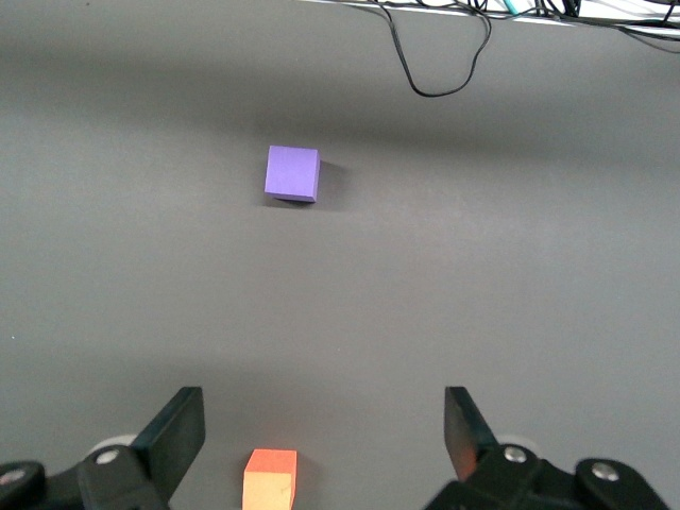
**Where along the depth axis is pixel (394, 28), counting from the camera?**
58.0 centimeters

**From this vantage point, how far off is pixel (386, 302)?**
57.8 centimeters

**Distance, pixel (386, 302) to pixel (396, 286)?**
2.7 centimeters

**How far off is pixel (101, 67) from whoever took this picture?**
58.0 centimeters

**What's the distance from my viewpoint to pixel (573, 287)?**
57.7 centimeters

